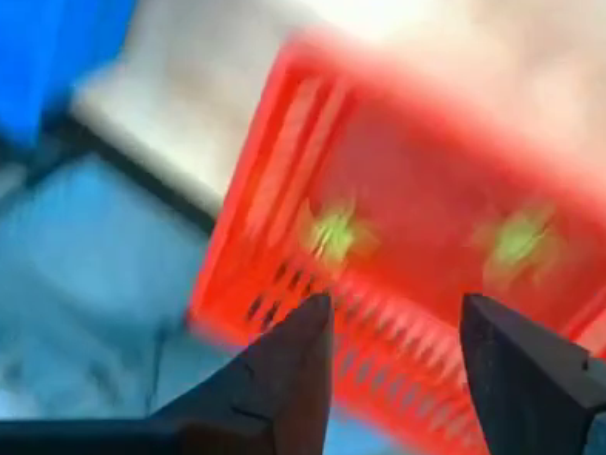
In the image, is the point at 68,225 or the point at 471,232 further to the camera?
the point at 68,225

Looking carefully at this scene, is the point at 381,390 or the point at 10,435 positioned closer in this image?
the point at 10,435

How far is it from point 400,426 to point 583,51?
152 mm

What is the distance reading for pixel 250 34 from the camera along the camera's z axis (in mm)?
198

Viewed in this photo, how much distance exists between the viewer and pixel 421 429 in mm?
193

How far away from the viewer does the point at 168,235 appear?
10.26 inches

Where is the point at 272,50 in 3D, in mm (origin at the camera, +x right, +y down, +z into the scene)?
(-12, -69, 198)

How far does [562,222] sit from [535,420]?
0.440 ft

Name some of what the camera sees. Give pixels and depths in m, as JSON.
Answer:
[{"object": "red basket", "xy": [594, 259], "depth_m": 0.182}]

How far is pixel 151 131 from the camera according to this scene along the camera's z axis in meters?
0.235

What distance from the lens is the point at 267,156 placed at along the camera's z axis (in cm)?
16.1

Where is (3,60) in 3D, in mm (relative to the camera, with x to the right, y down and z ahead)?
(-109, -61, 194)

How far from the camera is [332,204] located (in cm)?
21.5

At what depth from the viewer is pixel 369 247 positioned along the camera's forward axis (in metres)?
0.218

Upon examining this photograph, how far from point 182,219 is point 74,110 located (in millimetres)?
71

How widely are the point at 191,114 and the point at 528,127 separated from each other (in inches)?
5.49

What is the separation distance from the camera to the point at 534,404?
0.226 ft

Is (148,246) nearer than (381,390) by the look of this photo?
No
